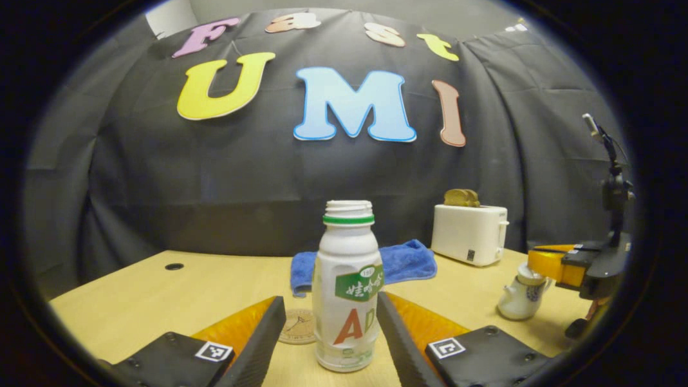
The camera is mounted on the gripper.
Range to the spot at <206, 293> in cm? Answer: 30.1 cm
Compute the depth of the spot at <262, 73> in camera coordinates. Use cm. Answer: 51.5 cm
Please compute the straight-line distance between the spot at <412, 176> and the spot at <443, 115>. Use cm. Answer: 30.2 cm
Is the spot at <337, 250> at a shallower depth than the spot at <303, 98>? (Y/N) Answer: Y
